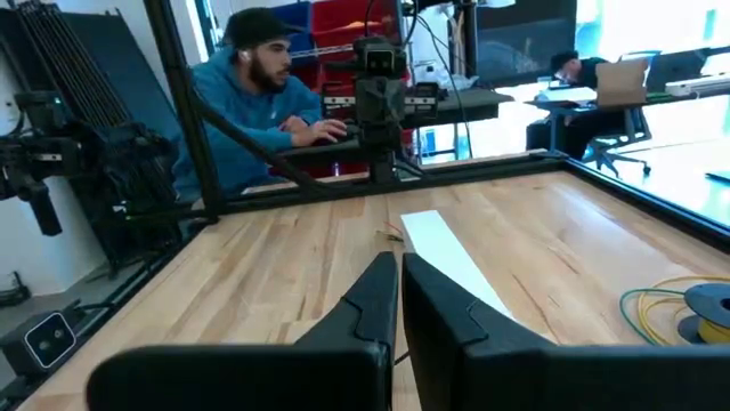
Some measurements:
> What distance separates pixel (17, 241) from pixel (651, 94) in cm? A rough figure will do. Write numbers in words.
Three hundred eighty-three centimetres
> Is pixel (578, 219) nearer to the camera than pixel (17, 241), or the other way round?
Pixel (578, 219)
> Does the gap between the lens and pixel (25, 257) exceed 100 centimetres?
Yes
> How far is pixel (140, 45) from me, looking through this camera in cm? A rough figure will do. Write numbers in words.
Two hundred sixty-two centimetres
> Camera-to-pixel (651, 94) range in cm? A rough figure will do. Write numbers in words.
Two hundred ten centimetres
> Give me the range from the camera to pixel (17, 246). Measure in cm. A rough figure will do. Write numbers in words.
Two hundred twenty-one centimetres
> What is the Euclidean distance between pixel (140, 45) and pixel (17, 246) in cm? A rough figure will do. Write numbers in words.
One hundred fifty-three centimetres
